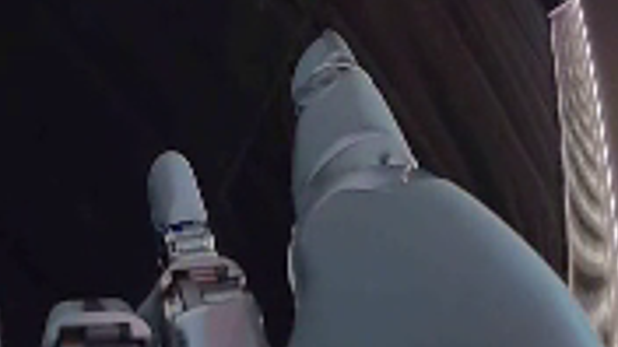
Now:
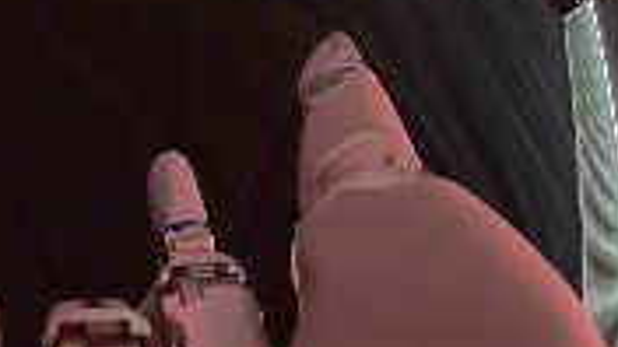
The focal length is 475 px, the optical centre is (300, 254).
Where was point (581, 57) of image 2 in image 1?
[567, 55]
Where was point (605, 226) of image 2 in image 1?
[590, 233]
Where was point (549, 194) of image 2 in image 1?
[536, 194]
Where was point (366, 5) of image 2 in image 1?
[349, 3]
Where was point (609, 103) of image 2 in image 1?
[594, 102]
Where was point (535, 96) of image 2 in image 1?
[520, 93]
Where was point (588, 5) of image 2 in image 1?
[573, 1]
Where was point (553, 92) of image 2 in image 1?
[538, 89]
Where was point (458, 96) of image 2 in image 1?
[441, 93]
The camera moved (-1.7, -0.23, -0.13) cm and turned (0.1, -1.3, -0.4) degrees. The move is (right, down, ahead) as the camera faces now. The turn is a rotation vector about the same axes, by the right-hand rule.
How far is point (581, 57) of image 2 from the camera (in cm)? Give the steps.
Match in image 1: (567, 55)
Lens distortion: too large to triangulate
Estimated depth ≈ 227.9 cm
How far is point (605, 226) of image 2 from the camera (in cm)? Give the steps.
Match in image 1: (590, 233)
Lens distortion: too large to triangulate
Estimated depth ≈ 166.8 cm
